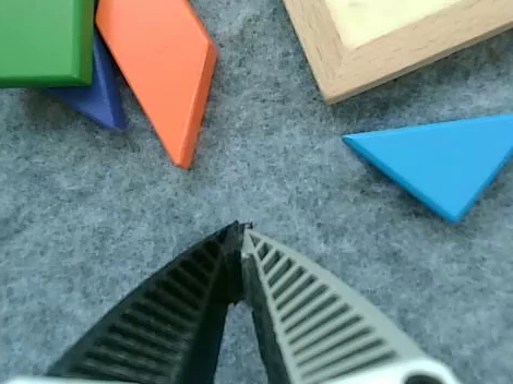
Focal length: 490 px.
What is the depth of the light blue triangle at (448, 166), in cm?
11.4
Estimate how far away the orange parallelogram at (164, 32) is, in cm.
13.0
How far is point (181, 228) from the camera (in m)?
0.13
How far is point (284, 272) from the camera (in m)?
0.10
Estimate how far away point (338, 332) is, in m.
0.09
